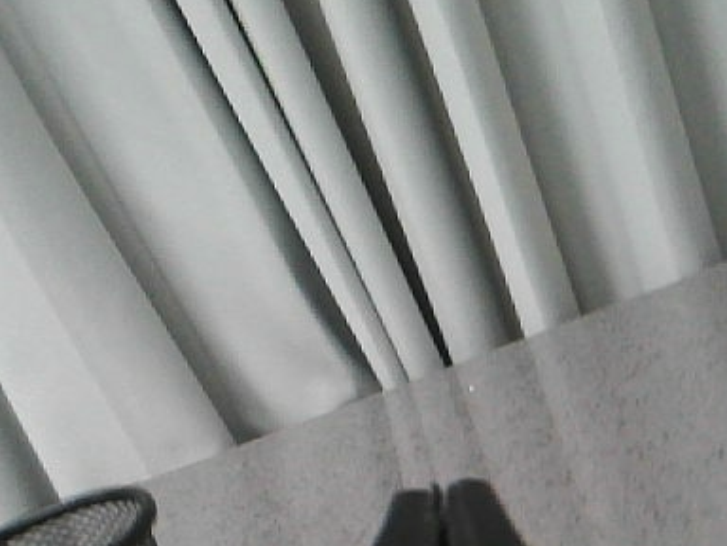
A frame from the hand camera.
How far off is the spot at pixel (370, 509) from whoever took this picture? No need to be exact. 486mm
how far away is the spot at pixel (250, 399) from the camera in this shot
No need to be exact. 721mm
The spot at pixel (27, 385) or the spot at pixel (638, 505), which one's closer? The spot at pixel (638, 505)
how far is the spot at pixel (370, 509) from the spot at pixel (250, 399) in real life
No need to be exact. 253mm
Tell me how far into the scene the spot at pixel (637, 101) sits, measured from the camera. No need to be exact. 665mm
